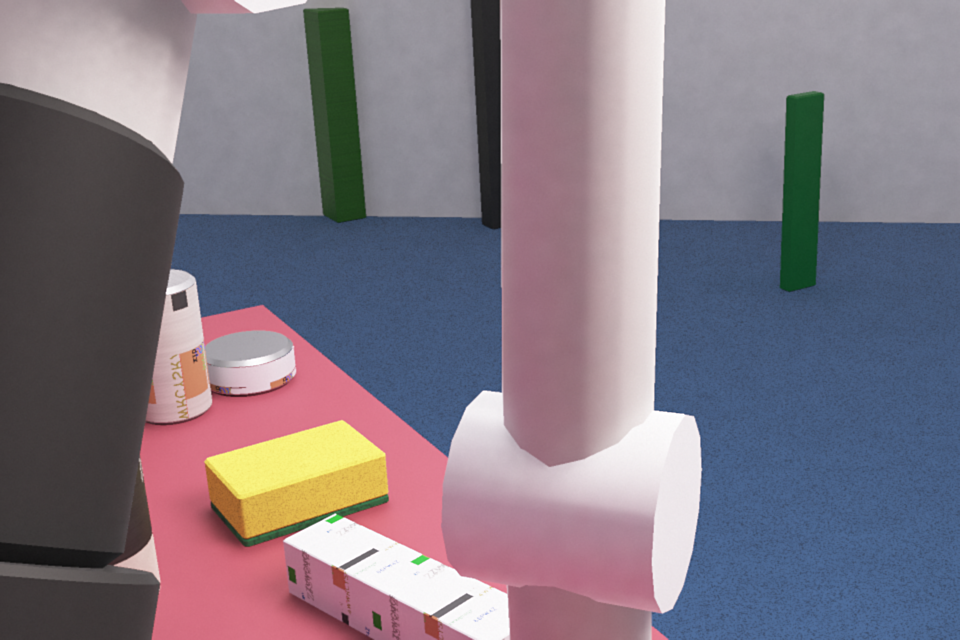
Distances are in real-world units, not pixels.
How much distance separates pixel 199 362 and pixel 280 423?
0.088 metres

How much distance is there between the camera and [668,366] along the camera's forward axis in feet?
8.842

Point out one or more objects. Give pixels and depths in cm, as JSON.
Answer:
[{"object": "can", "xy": [250, 363], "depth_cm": 109.9}]

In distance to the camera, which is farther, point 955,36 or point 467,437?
point 955,36

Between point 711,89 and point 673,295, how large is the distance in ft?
2.662

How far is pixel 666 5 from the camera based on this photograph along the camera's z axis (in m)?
3.571

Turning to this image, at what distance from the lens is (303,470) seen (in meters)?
0.878

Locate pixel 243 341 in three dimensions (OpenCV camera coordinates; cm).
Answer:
(-21.9, 2.0, 114.5)

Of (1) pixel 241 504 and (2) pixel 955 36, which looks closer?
(1) pixel 241 504

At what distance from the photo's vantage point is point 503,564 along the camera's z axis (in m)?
0.505

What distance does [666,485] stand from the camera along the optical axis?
0.485 meters

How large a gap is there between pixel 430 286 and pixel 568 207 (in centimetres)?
283.7

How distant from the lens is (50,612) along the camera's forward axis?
0.184 metres

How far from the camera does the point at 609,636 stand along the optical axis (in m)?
0.516

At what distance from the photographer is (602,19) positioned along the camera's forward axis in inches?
17.61

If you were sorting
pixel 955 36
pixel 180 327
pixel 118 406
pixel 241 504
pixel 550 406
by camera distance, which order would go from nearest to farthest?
pixel 118 406 → pixel 550 406 → pixel 241 504 → pixel 180 327 → pixel 955 36

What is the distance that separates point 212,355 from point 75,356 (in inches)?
36.82

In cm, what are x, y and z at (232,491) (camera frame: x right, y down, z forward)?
(-17.2, 11.9, 85.6)
